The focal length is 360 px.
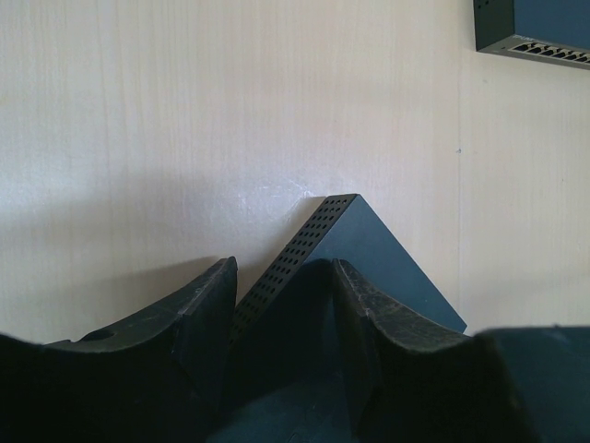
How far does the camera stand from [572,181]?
0.893 ft

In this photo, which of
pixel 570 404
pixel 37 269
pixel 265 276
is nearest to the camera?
pixel 570 404

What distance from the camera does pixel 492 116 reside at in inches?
9.01

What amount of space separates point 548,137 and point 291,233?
0.215 metres

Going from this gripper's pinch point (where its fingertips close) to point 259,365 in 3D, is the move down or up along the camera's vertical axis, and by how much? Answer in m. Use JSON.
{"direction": "down", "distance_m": 0.036}

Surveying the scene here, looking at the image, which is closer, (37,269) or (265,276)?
(37,269)

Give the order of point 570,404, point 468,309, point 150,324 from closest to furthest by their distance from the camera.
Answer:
point 570,404 < point 150,324 < point 468,309

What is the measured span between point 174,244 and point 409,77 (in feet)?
0.497

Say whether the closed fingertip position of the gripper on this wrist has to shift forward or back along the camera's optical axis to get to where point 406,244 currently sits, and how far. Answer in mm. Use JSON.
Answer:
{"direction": "forward", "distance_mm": 49}

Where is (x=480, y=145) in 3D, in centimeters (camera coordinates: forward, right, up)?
(22.4, 11.5, 5.1)

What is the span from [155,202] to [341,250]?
0.077 m

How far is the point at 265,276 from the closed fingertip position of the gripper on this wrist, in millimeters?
12

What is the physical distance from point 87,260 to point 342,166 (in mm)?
117

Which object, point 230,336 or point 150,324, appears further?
point 230,336

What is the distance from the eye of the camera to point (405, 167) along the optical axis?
7.74 inches

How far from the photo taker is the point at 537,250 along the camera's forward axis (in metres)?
0.255

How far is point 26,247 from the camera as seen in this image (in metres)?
0.121

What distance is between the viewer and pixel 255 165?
0.158 metres

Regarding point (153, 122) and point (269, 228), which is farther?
point (269, 228)

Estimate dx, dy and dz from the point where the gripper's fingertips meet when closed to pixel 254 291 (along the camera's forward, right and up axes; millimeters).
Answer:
(2, -12, -11)

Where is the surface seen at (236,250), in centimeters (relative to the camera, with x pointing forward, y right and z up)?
(15.5, -2.6, -1.0)

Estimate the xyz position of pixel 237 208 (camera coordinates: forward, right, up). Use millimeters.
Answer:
(155, -26, 8)

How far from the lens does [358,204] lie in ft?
0.512

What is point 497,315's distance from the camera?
235mm

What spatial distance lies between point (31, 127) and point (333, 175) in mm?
121

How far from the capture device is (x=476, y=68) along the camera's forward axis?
22.1cm

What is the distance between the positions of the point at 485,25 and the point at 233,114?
0.556 ft
